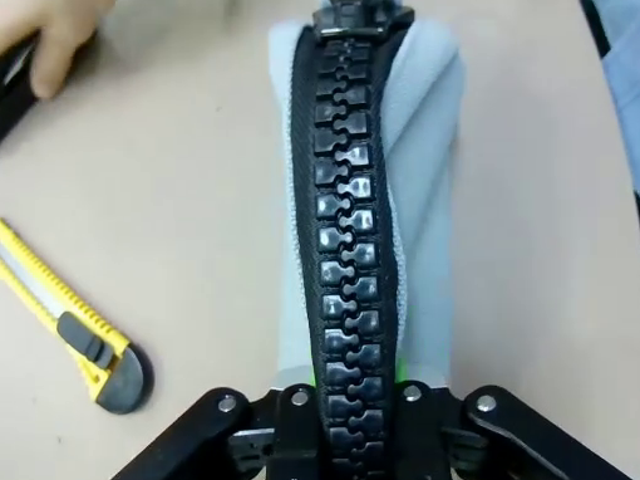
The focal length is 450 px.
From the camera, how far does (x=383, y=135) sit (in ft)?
0.380

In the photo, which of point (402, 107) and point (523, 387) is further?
point (523, 387)

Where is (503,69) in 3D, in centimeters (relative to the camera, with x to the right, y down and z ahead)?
(9.3, -8.6, 20.9)

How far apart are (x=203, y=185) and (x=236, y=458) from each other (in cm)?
14.4

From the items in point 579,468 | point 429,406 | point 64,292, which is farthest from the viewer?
point 64,292

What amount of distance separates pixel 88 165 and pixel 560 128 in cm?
24.7

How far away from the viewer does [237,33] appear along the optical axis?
22.9 centimetres

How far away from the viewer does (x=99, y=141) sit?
0.746 feet

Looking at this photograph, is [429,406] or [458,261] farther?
[458,261]

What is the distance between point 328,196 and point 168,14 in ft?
0.665

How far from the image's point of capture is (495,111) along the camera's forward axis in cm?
20.6

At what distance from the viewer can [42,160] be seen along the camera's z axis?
23.1 centimetres

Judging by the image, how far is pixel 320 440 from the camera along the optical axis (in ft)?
0.308

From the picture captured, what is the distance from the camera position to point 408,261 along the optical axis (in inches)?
4.96

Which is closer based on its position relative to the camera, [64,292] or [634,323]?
[634,323]

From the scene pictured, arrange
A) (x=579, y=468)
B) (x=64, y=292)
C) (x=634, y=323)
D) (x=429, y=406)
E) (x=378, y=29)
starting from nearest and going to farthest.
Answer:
1. (x=579, y=468)
2. (x=429, y=406)
3. (x=378, y=29)
4. (x=634, y=323)
5. (x=64, y=292)

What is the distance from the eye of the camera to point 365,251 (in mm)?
101

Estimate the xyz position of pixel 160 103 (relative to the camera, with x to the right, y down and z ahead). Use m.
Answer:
(-0.085, -0.072, 0.227)

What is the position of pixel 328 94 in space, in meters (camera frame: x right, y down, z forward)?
(0.002, -0.036, 0.110)

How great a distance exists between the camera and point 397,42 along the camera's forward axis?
120 millimetres

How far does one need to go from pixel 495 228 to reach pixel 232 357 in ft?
0.432

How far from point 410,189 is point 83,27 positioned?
0.641ft

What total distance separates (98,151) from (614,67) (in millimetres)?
292
